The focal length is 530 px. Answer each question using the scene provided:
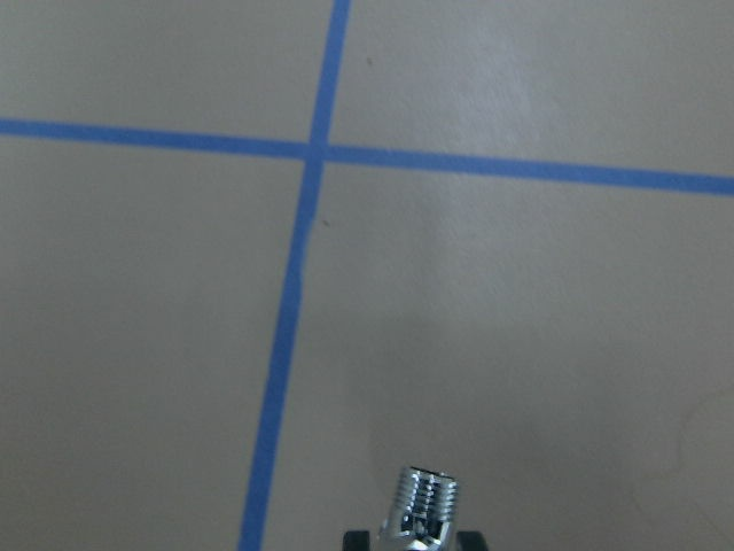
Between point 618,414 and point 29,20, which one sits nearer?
point 618,414

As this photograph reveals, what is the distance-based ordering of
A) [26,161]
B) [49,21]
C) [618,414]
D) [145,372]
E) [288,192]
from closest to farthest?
1. [618,414]
2. [145,372]
3. [288,192]
4. [26,161]
5. [49,21]

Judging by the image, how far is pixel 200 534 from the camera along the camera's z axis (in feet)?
0.80

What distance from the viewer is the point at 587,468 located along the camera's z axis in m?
0.24

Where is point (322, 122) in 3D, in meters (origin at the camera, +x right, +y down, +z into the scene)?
(-0.026, -0.087, 0.305)

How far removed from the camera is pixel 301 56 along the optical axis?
0.32 metres

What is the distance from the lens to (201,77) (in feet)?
1.06

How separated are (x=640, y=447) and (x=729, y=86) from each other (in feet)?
0.68

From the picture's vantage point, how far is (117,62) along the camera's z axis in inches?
13.04

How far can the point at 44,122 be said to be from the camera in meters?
0.32

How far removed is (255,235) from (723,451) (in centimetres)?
24.9

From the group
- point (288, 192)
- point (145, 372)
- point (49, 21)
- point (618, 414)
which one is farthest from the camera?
point (49, 21)

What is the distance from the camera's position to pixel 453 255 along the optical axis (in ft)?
0.91

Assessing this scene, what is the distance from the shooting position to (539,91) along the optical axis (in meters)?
0.30

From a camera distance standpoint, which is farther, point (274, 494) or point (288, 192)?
point (288, 192)

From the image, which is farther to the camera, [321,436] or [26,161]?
[26,161]

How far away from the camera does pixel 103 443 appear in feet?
0.85

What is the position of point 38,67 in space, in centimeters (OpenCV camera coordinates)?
(-20.9, -13.1, 33.5)

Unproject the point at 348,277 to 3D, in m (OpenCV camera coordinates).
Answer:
(-0.010, 0.002, 0.276)

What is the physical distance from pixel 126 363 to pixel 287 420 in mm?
90

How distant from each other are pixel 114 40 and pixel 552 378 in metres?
0.33

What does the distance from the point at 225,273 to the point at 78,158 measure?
0.393 ft

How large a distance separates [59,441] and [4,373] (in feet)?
0.16
